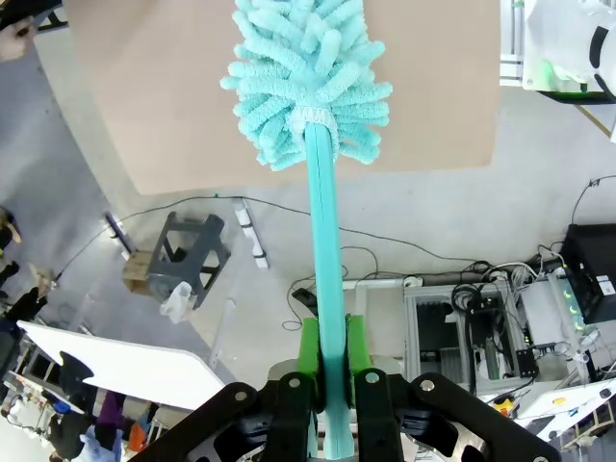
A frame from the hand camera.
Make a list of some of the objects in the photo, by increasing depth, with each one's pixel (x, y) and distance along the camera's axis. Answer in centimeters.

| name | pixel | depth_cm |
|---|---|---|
| white board | [173, 377] | 95.2 |
| white board | [566, 407] | 127.8 |
| black computer case | [588, 252] | 142.3 |
| clear plastic bag | [176, 307] | 156.8 |
| gray plastic stool | [166, 269] | 165.4 |
| black cable | [473, 295] | 178.7 |
| black cable | [481, 267] | 185.6 |

